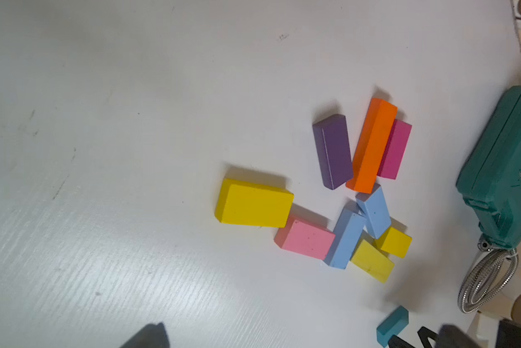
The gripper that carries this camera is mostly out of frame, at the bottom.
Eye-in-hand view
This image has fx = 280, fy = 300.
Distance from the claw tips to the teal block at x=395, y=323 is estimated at 387 mm.
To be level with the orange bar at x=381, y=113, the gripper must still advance 212 mm.
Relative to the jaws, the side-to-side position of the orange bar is 79 mm right.
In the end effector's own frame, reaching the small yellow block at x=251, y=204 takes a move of 39 mm left, 25 mm down and 124 mm forward.
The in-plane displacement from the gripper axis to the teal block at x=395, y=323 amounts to 142 mm right and 283 mm down.
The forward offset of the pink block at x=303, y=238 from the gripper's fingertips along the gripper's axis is 148 mm.
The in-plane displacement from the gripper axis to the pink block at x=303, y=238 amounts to 2 mm right and 75 mm down.
